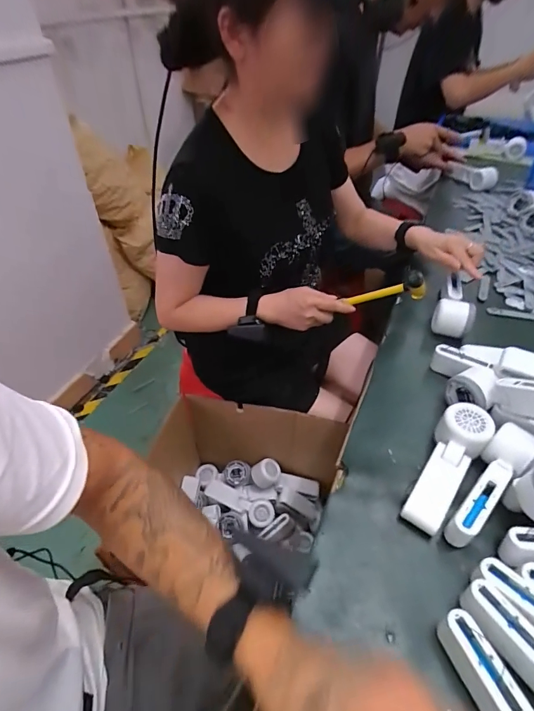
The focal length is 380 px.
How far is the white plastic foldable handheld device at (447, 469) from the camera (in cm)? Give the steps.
Edge pixels: (479, 407), (411, 525)
Actual span ≈ 16.0 cm
Apparent span = √((479 - 411)² + (525 - 407)²) = 136 px
Distance = focal length · actual span / apparent span = 380 · 16.0 / 136 = 44.7 cm
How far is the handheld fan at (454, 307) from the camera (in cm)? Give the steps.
Edge pixels: (458, 274), (438, 335)
Actual span ≈ 10.9 cm
Apparent span = √((458 - 438)² + (335 - 274)²) = 64 px
Distance = focal length · actual span / apparent span = 380 · 10.9 / 64 = 64.7 cm
